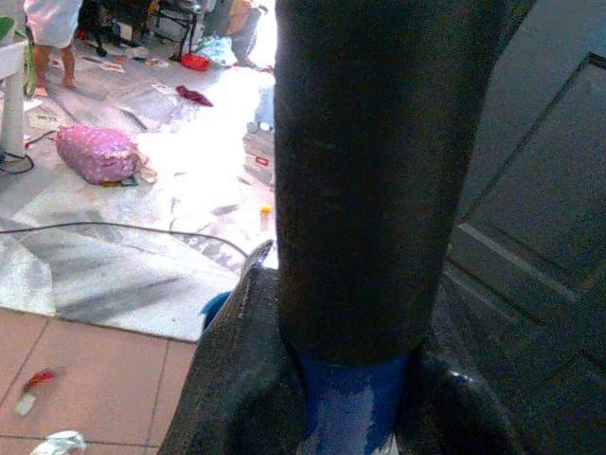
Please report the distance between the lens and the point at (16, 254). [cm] 102.7 cm, roughly.
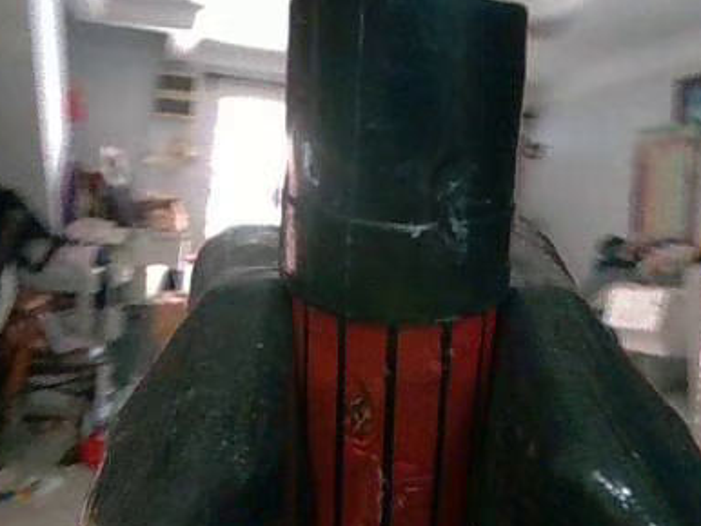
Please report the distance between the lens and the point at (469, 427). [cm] 7.4 cm, roughly.
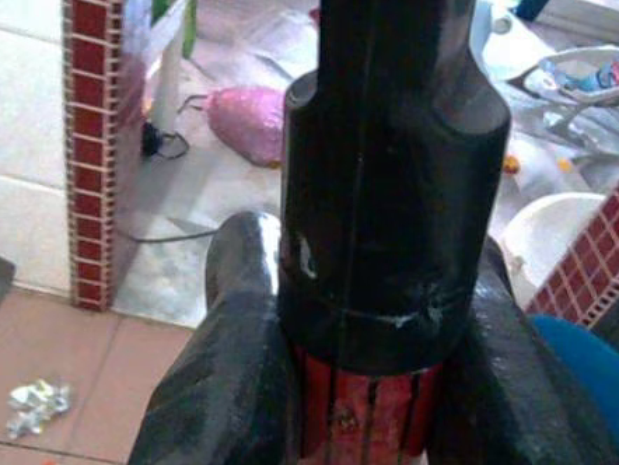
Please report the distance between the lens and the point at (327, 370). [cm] 6.9 cm, roughly.
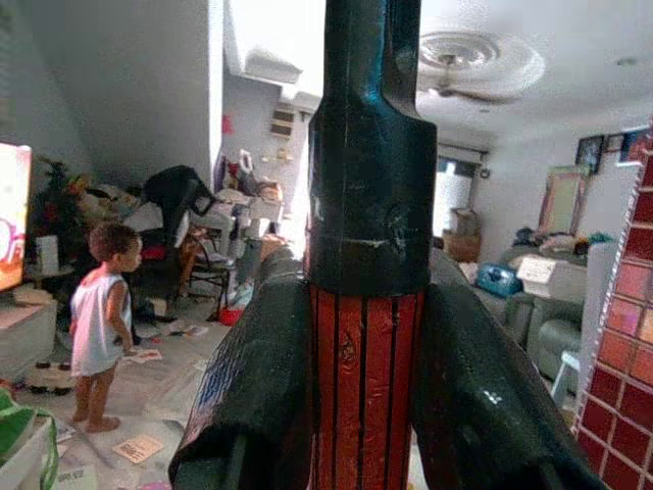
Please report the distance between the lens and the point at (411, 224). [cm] 6.8 cm, roughly.
